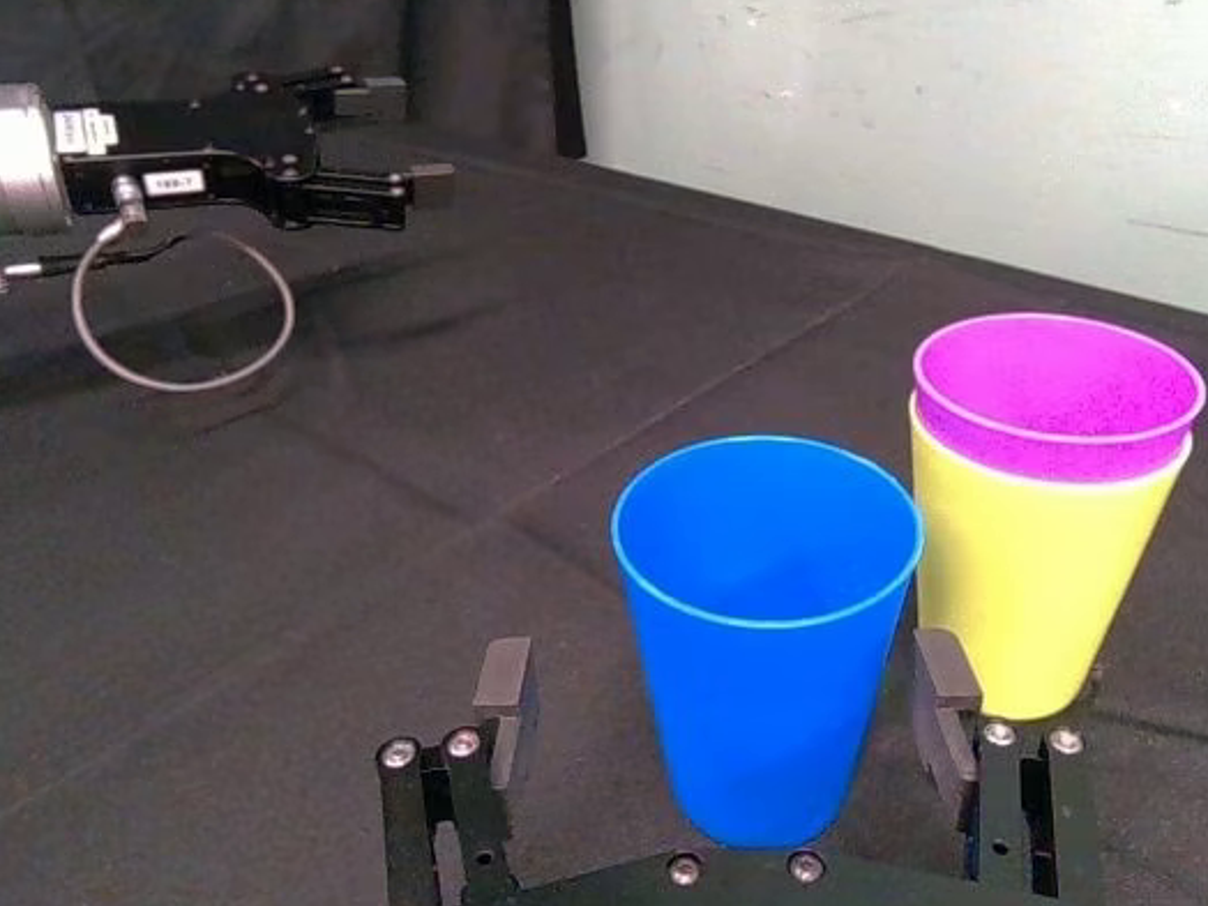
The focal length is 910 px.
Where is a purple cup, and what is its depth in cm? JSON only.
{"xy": [1036, 395], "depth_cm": 24.2}
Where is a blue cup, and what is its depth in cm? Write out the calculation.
Location: (771, 549)
Opposite edges: (744, 437), (833, 819)
Span in the image = √((833 − 744)² + (819 − 437)²) = 392 px
Real span ≈ 9.2 cm
Distance from the camera = focal length × real span / span in the image = 910 × 9.2 / 392 = 21.4 cm
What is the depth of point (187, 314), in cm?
49.0
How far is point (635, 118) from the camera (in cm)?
104.5
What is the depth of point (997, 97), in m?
0.740
